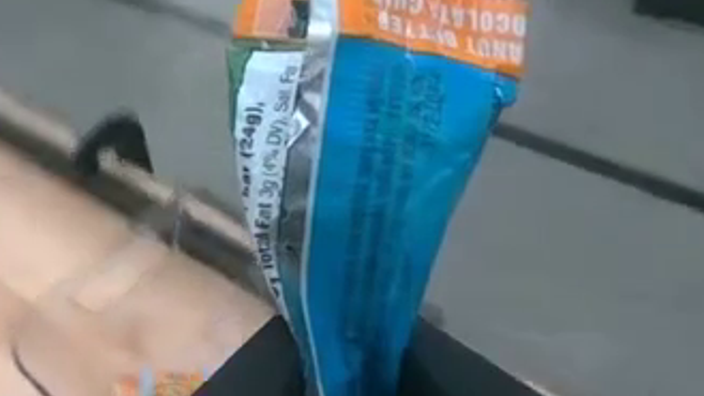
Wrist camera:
From this vantage point, how far off is the blue bar near <345, 240>? Use a full sentence.
From the viewpoint of this photo, the blue bar near <345, 240> is 4 inches away.
Where along the depth axis is the point at <565, 123>, counting from the camera? Use a full sentence.
Relative to the camera, the point at <565, 123> sits at a depth of 80 inches.
Estimate how far from the lens the point at <140, 307> is. Use a full sentence.
The depth of the point at <140, 307> is 18 inches.
Find the depth of the point at <548, 125>. Use a full sentence.
The camera sees the point at <548, 125> at a depth of 80 inches.
Estimate how far from the lens the point at <399, 78> is. Use a full sentence.
The point at <399, 78> is at a depth of 3 inches.
Tell me how far into the scene the point at <358, 324> sits, measured from the camera. Use a full sentence.
The point at <358, 324> is at a depth of 4 inches.
Please report the distance between the lens and the point at <525, 159>. Use a full sentence.
The point at <525, 159> lies at roughly 75 inches from the camera.
the depth at the point at <407, 157>? Use a full sentence.
The distance between the lens and the point at <407, 157> is 4 inches.
